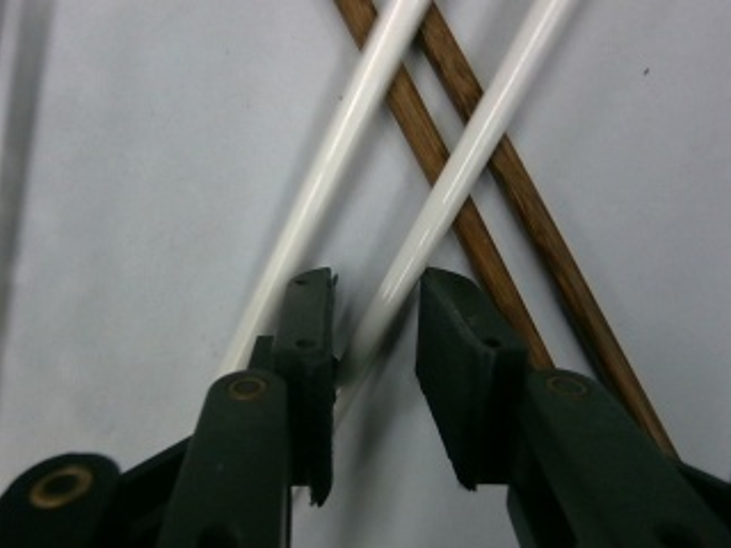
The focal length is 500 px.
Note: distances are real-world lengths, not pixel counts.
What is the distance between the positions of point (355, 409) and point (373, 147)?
60 mm

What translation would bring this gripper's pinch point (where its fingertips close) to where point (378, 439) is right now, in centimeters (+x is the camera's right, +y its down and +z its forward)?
(0.0, 3.1, 0.1)

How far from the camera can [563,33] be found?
108mm

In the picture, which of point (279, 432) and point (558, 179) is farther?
point (558, 179)

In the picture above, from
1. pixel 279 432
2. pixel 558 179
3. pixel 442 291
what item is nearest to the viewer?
pixel 279 432

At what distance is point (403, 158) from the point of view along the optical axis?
0.111 meters

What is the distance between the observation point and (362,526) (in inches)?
4.56

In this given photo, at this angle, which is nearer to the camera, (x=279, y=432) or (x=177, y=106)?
(x=279, y=432)

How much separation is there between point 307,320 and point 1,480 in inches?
4.00

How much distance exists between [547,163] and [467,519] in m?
0.082

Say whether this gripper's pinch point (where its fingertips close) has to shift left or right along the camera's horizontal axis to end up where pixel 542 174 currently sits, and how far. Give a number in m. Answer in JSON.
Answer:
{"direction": "right", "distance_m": 0.036}

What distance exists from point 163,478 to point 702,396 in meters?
0.111

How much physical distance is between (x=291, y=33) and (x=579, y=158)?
6.9cm

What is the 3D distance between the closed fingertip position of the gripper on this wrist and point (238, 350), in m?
0.034

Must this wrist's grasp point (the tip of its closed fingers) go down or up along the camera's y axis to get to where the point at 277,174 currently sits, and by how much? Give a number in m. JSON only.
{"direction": "up", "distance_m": 0.030}

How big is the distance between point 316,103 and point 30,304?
8.4cm

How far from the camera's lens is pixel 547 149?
109mm

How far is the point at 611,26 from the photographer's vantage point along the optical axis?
10.7 cm

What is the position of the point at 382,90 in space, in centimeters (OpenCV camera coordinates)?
(0.4, -4.0, 10.9)

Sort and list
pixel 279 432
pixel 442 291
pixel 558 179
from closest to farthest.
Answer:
pixel 279 432 < pixel 442 291 < pixel 558 179

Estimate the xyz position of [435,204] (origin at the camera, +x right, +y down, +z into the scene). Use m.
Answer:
(0.015, -0.015, 0.110)

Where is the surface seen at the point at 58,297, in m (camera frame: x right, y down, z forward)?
(-0.074, 0.006, 0.115)

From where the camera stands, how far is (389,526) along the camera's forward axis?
11.6 centimetres

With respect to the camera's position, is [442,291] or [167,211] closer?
[442,291]

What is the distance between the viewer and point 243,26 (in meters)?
0.109

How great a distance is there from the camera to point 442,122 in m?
0.110

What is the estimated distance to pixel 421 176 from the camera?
0.363 ft
